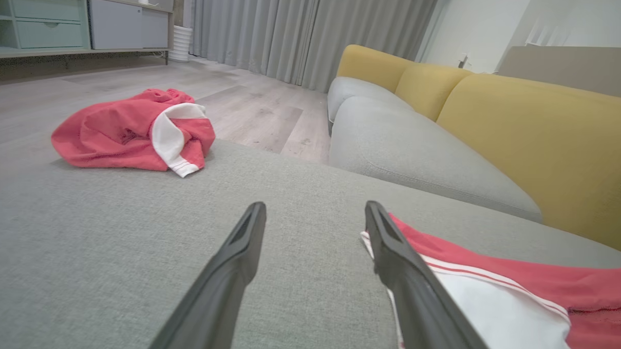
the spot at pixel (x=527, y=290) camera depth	22.1 cm.
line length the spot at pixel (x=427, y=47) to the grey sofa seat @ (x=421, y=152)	287.0 cm.
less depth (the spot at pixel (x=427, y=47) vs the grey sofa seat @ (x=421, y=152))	The grey sofa seat @ (x=421, y=152).
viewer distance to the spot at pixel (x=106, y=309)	15.3 cm.
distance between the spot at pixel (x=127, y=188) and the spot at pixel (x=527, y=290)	41.0 cm.
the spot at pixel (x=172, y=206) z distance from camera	24.9 cm.
